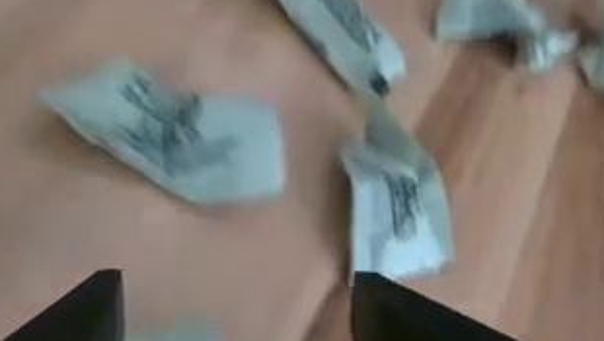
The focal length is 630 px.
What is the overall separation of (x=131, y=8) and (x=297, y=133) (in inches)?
2.09

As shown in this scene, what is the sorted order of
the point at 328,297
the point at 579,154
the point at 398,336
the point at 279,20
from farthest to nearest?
1. the point at 579,154
2. the point at 279,20
3. the point at 328,297
4. the point at 398,336

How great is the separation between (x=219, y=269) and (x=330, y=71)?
7.2cm

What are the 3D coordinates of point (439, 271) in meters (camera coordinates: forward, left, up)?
(0.173, -0.034, -0.026)

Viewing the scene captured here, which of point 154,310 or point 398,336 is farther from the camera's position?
point 154,310

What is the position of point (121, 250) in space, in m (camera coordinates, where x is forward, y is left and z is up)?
(0.129, 0.038, -0.017)

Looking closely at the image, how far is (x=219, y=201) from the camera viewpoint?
0.146m

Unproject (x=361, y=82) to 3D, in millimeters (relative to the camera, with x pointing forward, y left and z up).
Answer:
(182, -15, 24)

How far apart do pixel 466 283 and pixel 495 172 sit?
0.134 feet

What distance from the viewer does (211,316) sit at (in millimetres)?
134

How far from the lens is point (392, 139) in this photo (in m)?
0.168

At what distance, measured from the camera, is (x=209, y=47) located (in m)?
0.164

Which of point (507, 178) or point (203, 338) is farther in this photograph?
point (507, 178)

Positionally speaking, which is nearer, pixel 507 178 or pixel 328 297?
pixel 328 297

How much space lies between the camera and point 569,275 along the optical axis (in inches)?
7.82

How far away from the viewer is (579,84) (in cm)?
24.5

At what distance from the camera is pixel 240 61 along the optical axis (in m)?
0.168

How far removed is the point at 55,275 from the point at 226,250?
3.9 cm

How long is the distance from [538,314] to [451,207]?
0.037 meters

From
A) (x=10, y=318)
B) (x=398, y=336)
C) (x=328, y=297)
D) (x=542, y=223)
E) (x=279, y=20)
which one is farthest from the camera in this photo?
(x=542, y=223)

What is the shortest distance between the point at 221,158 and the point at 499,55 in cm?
12.5

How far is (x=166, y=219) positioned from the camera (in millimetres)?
137

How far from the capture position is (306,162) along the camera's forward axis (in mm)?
165
